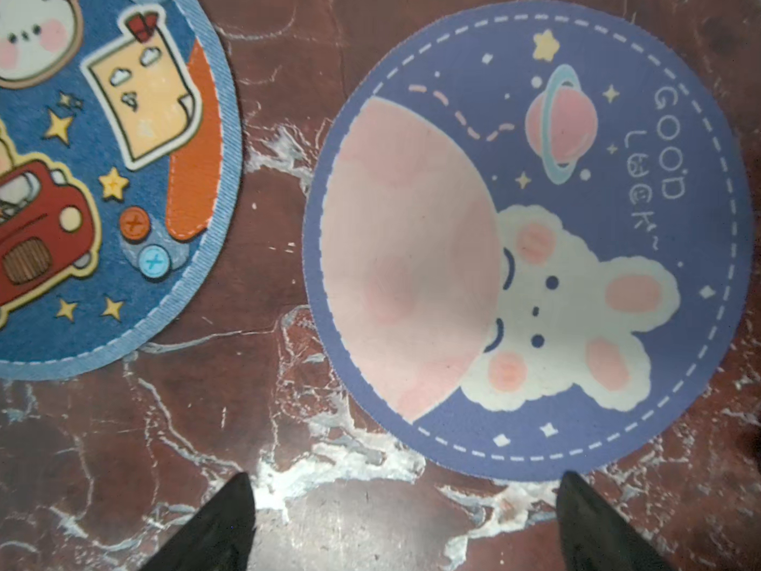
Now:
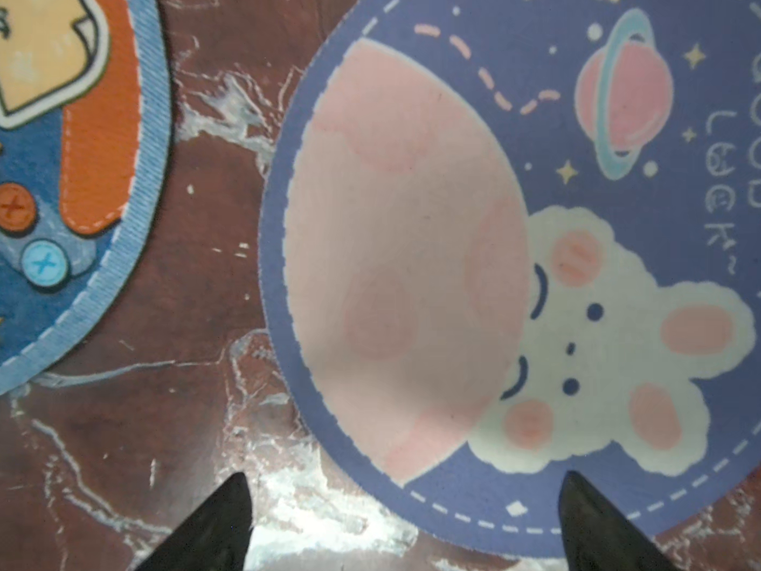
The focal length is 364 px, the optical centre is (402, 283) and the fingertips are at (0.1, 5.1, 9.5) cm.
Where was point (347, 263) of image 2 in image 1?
[365, 253]
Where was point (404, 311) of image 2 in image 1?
[408, 287]
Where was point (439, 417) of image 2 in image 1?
[438, 368]
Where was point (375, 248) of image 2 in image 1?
[386, 241]
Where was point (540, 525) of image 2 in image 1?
[522, 454]
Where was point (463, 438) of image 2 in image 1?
[456, 383]
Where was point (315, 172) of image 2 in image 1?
[341, 189]
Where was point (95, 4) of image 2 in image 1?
[193, 85]
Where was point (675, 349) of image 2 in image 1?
[617, 309]
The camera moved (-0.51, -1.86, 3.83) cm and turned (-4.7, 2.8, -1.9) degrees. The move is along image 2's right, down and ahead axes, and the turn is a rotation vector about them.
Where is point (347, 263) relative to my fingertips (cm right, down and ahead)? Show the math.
Match in image 1: (365, 253)
Lens distortion: small
With the camera's turn undone = (365, 253) rotated by (4.7, -2.8, 1.9) degrees = (348, 221)
Shift in y = 221 − 263 = -42 px
Pixels from centre = 221 − 283 = -62 px
Depth = (focal length × move down − pixels from centre × move ahead) ÷ shift = (364 × (-1.86) − (-62) × 3.83) ÷ (-42) = (-677.04 − (-237.46)) ÷ (-42) = -439.58 ÷ (-42) = 10.5 cm
Right of the camera = (x − centre x) × depth ÷ focal length = (347 − 402) × 10.5 ÷ 364 = -1.6 cm
Down from the camera = (y − centre y) × depth ÷ focal length = (263 − 283) × 10.5 ÷ 364 = -0.6 cm
From the fingertips = (right, down, depth) − fingertips = (-1.6, -0.6, 10.5) − (0.1, 5.1, 9.5) = (-1.7, -5.7, 1.0) cm
Between the fingers? no
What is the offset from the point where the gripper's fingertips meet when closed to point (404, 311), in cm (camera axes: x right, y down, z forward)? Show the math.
Match in image 1: (408, 287)
Lens distortion: small
With the camera's turn undone = (408, 287) rotated by (4.7, -2.8, 1.9) degrees = (391, 257)
Shift in y = 257 − 311 = -54 px
Pixels from centre = 257 − 283 = -26 px
Depth = (focal length × move down − pixels from centre × move ahead) ÷ shift = (364 × (-1.86) − (-26) × 3.83) ÷ (-54) = (-677.04 − (-99.58)) ÷ (-54) = -577.46 ÷ (-54) = 10.7 cm
Right of the camera = (x − centre x) × depth ÷ focal length = (404 − 402) × 10.7 ÷ 364 = 0.1 cm
Down from the camera = (y − centre y) × depth ÷ focal length = (311 − 283) × 10.7 ÷ 364 = 0.8 cm
From the fingertips = (right, down, depth) − fingertips = (0.1, 0.8, 10.7) − (0.1, 5.1, 9.5) = (0.0, -4.3, 1.2) cm
Between the fingers? no
